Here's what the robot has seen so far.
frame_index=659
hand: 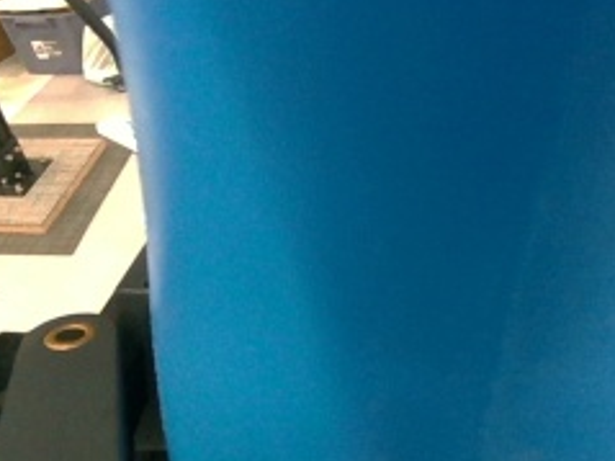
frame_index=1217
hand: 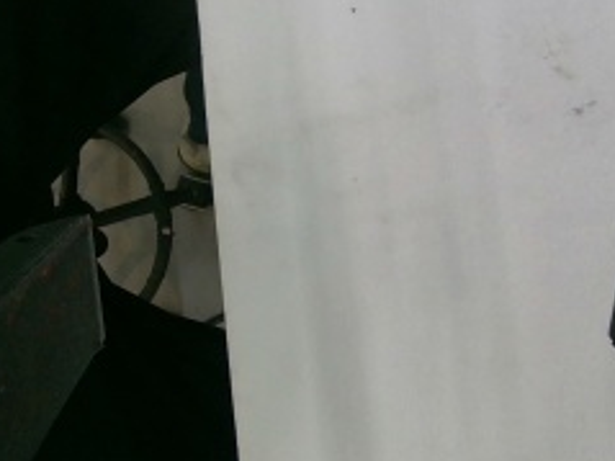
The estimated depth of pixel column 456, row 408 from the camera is 181 mm.
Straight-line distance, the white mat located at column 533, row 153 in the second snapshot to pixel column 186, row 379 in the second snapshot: 244 mm.
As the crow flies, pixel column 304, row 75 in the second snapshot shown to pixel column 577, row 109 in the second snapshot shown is 88 mm.
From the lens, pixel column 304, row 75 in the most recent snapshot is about 187 mm away.
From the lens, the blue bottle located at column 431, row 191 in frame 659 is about 46 mm away.
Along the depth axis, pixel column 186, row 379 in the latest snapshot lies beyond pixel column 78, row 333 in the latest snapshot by 248 mm.
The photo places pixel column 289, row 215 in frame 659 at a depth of 50 mm.
